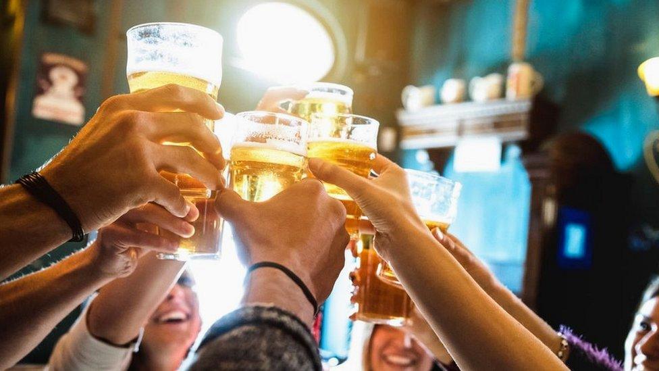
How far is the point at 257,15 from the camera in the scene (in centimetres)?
565

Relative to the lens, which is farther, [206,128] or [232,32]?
[232,32]

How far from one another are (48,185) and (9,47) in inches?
190

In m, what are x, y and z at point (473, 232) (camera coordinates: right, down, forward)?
(1.55, 0.50, 6.02)

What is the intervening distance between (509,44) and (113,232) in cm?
582

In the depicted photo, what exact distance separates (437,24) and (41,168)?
22.6 ft

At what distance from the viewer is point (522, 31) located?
5.98m

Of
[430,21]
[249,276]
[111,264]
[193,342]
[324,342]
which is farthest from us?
[430,21]

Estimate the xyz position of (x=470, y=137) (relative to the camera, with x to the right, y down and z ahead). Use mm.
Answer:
(1514, -513, 6000)

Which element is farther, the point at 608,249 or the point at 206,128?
the point at 608,249

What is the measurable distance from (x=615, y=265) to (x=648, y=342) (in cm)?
309

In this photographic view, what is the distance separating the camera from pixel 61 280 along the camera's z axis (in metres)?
1.23

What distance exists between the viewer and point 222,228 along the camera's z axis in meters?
1.21

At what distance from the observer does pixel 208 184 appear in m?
1.05

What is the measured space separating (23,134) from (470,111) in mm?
4274

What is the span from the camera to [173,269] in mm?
1437

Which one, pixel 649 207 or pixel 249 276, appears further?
pixel 649 207

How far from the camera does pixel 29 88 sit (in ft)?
15.8

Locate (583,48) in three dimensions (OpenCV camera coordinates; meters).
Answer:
(2.47, -1.33, 5.46)

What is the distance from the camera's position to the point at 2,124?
15.9ft

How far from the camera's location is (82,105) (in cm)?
503

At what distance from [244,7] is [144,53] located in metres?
4.92

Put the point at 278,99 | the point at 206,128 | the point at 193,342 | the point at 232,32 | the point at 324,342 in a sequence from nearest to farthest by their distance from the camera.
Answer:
1. the point at 206,128
2. the point at 278,99
3. the point at 193,342
4. the point at 324,342
5. the point at 232,32
